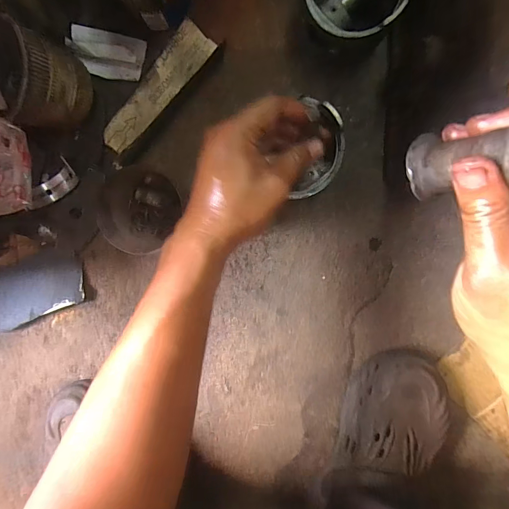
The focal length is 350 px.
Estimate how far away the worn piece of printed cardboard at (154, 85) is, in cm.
39.3
